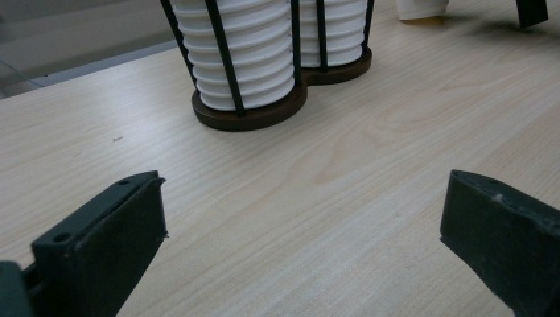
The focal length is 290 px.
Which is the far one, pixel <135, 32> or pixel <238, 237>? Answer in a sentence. It would be pixel <135, 32>.
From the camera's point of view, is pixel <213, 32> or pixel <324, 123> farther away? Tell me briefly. Probably pixel <324, 123>.
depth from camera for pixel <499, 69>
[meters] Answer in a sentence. I'd estimate 0.267 m.
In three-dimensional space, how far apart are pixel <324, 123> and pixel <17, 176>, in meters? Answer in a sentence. It's about 0.234 m.
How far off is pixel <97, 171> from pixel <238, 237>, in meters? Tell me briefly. 0.129 m
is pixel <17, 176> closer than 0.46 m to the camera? Yes.
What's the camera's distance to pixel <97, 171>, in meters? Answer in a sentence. The depth is 0.208 m.
